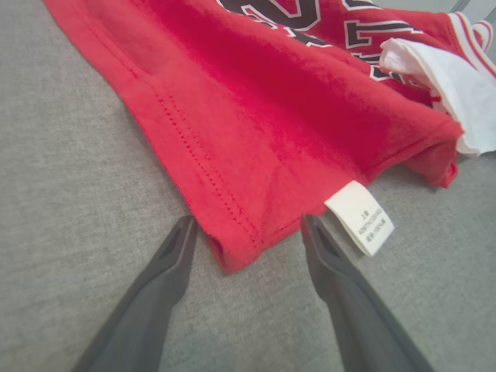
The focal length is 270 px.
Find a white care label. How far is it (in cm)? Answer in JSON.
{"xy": [358, 217], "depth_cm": 11.9}
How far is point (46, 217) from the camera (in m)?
0.087
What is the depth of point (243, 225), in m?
0.100
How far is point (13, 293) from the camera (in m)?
0.075
